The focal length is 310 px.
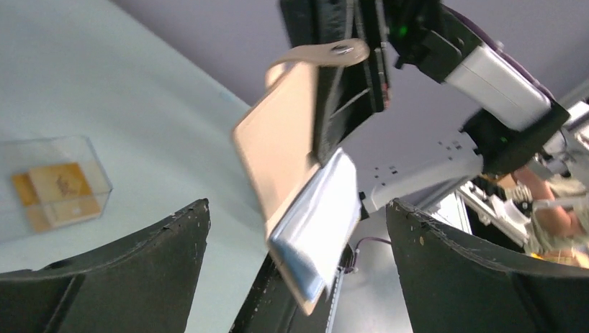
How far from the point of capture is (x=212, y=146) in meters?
0.62

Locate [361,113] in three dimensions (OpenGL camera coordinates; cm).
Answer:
(5.3, 4.2, -24.5)

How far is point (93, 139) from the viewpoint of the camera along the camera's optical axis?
0.48 metres

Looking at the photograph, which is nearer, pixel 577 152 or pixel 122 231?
pixel 122 231

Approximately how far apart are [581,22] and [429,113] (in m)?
0.31

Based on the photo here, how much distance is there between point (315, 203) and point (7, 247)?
0.36 m

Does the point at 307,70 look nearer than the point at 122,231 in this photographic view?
Yes

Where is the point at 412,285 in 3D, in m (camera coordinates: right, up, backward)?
(0.043, -0.043, -0.112)

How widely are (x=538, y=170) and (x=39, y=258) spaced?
1.06 metres

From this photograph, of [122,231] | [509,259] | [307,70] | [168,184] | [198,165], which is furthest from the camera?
[198,165]

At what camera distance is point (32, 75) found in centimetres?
49.9

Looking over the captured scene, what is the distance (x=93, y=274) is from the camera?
6.7cm

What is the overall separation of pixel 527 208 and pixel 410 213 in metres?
1.41

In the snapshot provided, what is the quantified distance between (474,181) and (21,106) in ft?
4.86

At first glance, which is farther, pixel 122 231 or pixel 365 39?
pixel 122 231

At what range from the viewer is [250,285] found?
1.536ft

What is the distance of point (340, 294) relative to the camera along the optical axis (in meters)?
0.55

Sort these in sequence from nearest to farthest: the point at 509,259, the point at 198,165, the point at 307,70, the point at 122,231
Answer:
the point at 509,259 → the point at 307,70 → the point at 122,231 → the point at 198,165

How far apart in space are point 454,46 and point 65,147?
0.52 metres

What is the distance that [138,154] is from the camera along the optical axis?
0.51 m

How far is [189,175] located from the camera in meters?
0.54

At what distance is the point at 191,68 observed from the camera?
2.495ft

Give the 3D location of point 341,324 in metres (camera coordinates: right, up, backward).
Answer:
(0.078, -0.262, -0.507)
